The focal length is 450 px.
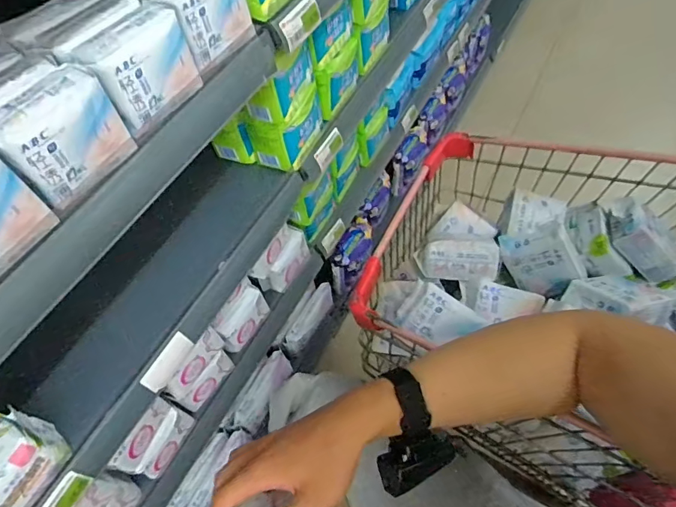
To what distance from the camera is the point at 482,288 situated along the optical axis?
61.6 centimetres

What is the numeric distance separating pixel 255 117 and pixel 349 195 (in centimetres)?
39.8

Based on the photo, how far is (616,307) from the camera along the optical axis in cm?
52.9

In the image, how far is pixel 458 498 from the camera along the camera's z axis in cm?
57.7

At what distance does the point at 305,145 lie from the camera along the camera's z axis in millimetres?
750

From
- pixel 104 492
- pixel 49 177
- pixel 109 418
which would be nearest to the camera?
pixel 49 177

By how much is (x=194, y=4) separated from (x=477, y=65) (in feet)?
4.474

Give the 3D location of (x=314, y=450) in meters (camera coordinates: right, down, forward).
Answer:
(-0.020, 0.170, 0.383)

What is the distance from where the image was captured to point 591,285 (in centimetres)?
57.5

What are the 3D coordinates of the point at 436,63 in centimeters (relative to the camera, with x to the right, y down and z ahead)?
(26.9, -52.1, 122.6)

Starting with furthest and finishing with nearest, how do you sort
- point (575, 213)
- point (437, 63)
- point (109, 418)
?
point (437, 63), point (575, 213), point (109, 418)

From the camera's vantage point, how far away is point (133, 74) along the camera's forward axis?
0.413m

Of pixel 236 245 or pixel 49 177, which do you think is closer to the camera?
pixel 49 177

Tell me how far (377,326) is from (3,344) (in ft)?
1.221

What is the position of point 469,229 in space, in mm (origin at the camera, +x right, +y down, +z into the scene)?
(206, -37, 700)

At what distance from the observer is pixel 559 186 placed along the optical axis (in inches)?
26.85

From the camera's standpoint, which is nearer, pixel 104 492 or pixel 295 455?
pixel 295 455

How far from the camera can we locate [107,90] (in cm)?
40.4

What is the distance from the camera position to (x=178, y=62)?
44.8 cm

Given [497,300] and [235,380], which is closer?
[497,300]

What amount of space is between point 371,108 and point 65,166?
71.6 centimetres

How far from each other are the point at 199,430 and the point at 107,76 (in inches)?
24.05

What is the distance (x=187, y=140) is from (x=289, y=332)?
59.4cm
